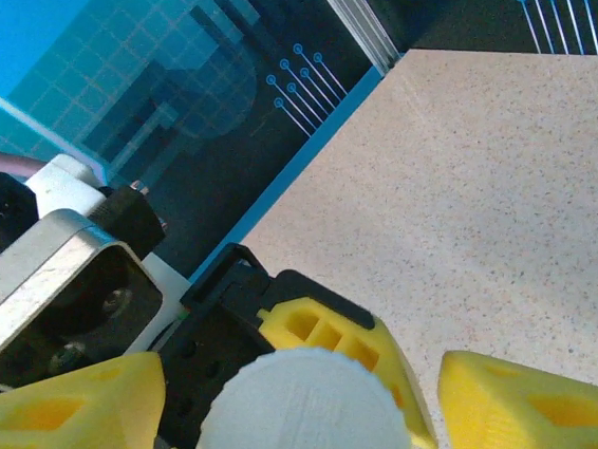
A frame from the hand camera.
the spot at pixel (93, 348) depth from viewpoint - 11.5 centimetres
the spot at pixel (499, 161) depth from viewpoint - 47.5 centimetres
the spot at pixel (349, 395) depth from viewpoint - 8.0 centimetres
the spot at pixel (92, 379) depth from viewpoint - 7.6 centimetres
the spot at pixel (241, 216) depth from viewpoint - 80.9 centimetres
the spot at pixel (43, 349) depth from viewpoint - 10.1 centimetres
